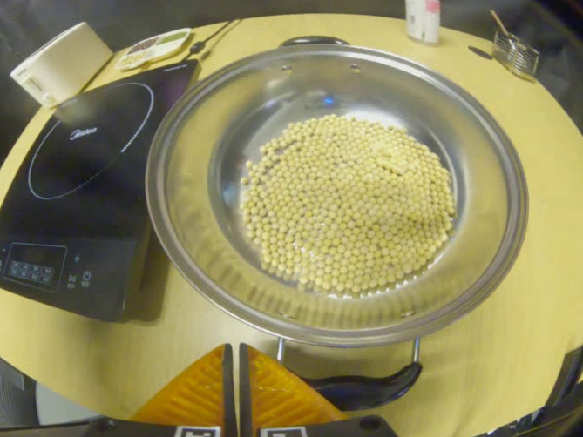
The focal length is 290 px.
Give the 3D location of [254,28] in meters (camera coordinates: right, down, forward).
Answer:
(-0.050, -0.458, 0.460)

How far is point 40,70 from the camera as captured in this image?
0.957 feet

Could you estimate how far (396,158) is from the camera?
23.4 centimetres

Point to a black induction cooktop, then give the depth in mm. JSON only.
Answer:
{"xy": [86, 179], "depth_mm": 208}

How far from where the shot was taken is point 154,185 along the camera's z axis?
0.181 metres

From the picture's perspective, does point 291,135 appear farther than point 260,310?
Yes

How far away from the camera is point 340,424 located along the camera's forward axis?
0.061 metres

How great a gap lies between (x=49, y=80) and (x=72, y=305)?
516 mm

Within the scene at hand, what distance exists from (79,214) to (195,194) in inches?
4.27

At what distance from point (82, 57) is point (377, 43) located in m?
0.587

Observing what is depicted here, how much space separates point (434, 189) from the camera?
0.709 ft

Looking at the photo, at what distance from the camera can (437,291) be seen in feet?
0.531

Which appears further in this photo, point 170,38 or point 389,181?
point 170,38

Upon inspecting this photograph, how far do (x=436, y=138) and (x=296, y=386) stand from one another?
246 mm

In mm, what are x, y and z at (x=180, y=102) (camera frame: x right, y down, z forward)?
(-89, -116, 208)

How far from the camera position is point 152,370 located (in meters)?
0.176

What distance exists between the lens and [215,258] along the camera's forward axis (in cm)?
17.7

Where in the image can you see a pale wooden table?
(557, 205)

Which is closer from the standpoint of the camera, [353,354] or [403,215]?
[353,354]
